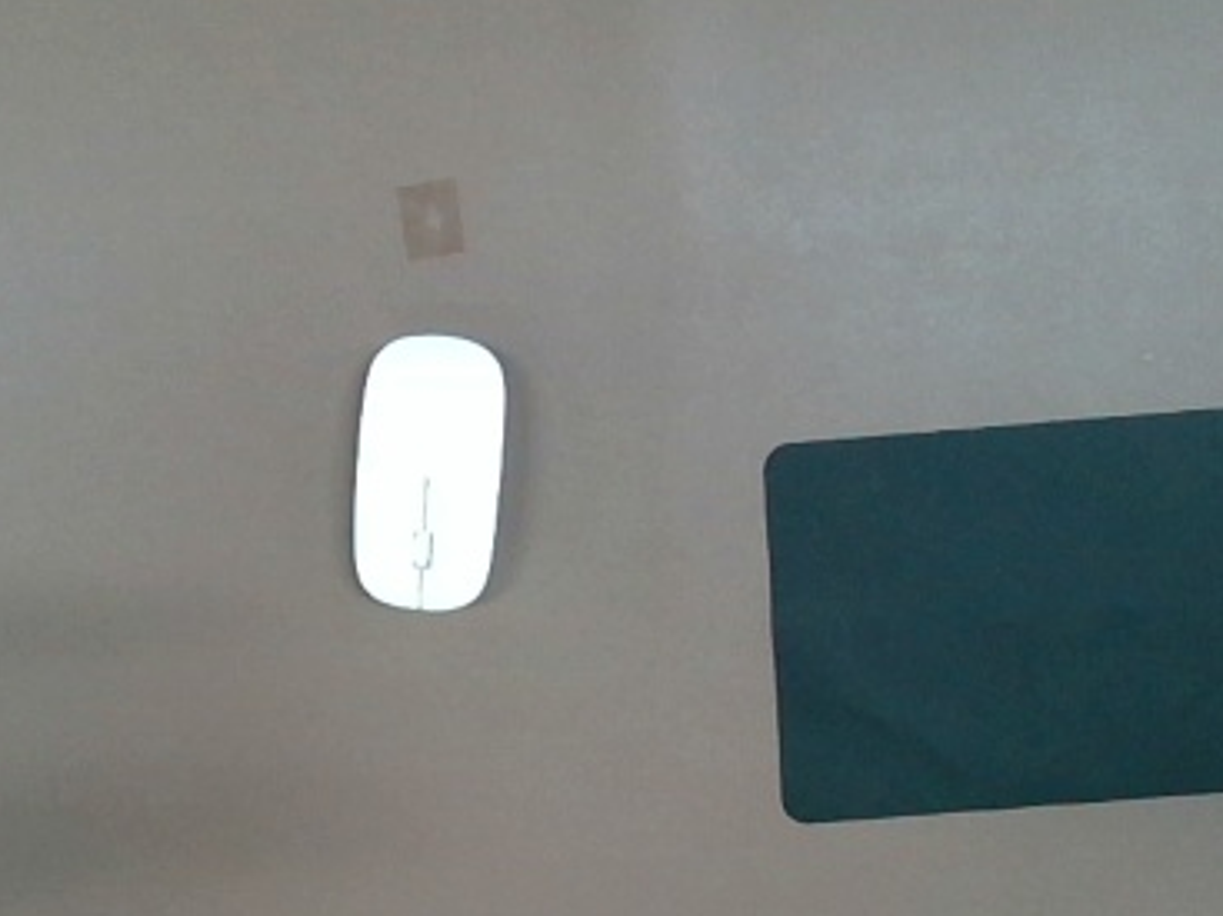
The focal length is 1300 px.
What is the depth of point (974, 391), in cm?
52.7
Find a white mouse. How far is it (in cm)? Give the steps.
Position in the image: (431, 398)
Endpoints: (421, 607), (436, 338)
Size in the image = √((436 - 421)² + (607 - 338)²) = 269 px
Physical size ≈ 11.0 cm
Depth = focal length × physical size / size in the image = 1300 × 11.0 / 269 = 53.2 cm
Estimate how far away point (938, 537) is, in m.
0.535
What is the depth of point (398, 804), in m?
0.560
